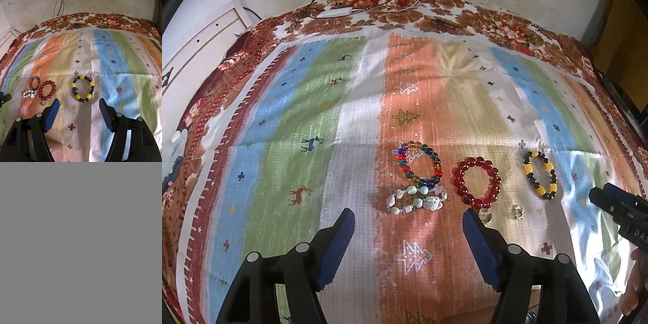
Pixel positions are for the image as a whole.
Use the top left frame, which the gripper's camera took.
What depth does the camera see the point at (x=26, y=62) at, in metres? 0.370 metres
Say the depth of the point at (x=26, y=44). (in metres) 0.542 metres
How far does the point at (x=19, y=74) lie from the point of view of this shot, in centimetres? 32.3 centimetres
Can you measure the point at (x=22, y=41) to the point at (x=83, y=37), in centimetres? 75.5 centimetres
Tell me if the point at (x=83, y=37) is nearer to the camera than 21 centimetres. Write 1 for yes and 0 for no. 0
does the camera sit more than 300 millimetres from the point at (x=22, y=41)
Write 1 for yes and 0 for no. 1
